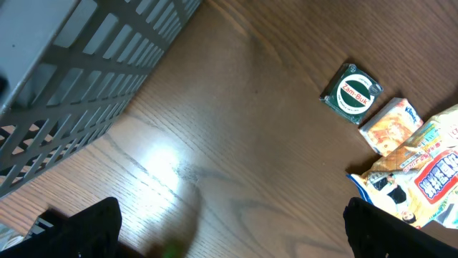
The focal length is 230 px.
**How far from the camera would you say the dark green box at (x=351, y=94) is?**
32.7 centimeters.

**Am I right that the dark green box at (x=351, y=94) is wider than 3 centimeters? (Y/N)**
Y.

